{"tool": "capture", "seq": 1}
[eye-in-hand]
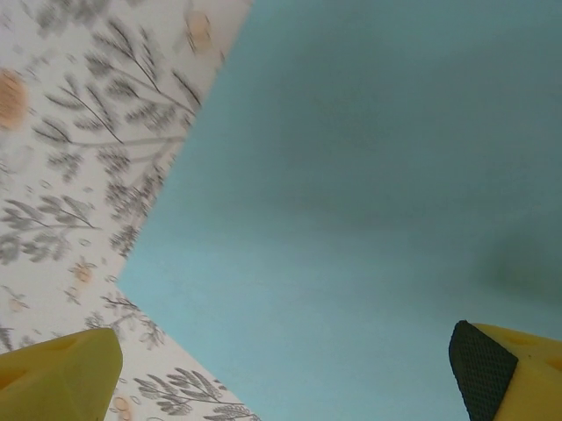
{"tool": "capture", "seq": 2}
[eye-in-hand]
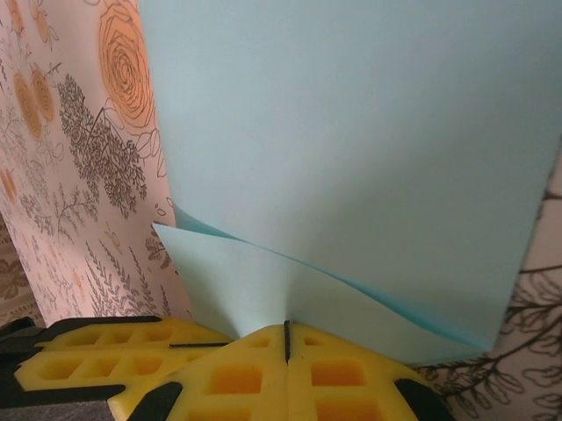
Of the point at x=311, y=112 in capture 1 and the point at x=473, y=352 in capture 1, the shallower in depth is the point at x=473, y=352 in capture 1.
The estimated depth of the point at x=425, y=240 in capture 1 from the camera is 11 cm.
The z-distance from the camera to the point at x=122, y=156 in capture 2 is 14 cm.
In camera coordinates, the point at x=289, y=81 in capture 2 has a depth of 7 cm.
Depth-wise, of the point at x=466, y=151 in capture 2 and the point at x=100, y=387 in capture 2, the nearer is the point at x=466, y=151 in capture 2.
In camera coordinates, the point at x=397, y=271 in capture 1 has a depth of 12 cm.
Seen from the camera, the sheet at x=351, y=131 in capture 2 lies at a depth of 6 cm.
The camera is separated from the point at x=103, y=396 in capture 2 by 9 cm.
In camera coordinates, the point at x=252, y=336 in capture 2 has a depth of 8 cm.
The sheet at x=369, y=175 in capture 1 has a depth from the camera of 12 cm.
